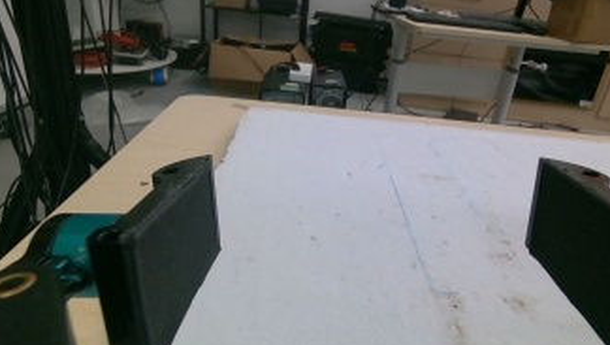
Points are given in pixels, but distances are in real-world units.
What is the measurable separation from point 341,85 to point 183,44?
1.718 meters

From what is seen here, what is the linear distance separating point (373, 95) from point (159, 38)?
1550 mm

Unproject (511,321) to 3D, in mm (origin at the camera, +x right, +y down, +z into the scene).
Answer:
(99, 72, 192)

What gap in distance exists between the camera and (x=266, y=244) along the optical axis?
9.25 inches

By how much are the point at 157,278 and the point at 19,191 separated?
1106 millimetres

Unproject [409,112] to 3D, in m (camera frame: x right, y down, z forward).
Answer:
(0.701, -0.404, 2.684)

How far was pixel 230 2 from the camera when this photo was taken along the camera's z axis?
2.898m

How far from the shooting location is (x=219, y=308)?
19.0 centimetres

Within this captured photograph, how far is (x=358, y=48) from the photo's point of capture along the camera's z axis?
2.621 meters

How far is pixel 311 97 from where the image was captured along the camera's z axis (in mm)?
1720

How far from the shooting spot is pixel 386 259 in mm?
229

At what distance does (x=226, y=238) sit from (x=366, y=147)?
0.176 metres

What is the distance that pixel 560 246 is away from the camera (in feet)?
0.302

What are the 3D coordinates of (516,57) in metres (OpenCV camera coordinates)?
(1.018, -0.552, 1.876)

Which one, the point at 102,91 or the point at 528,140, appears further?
the point at 102,91

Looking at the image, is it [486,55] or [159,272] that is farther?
[486,55]

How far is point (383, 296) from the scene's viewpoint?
202mm

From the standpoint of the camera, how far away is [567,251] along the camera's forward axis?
0.089 meters

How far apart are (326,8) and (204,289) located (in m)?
3.138

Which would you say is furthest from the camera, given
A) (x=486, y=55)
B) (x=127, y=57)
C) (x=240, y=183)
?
(x=127, y=57)

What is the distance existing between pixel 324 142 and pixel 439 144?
0.378 ft

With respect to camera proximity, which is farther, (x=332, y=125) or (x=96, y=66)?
(x=96, y=66)

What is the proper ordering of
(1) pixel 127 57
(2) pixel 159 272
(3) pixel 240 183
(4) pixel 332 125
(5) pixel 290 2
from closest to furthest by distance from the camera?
(2) pixel 159 272, (3) pixel 240 183, (4) pixel 332 125, (1) pixel 127 57, (5) pixel 290 2
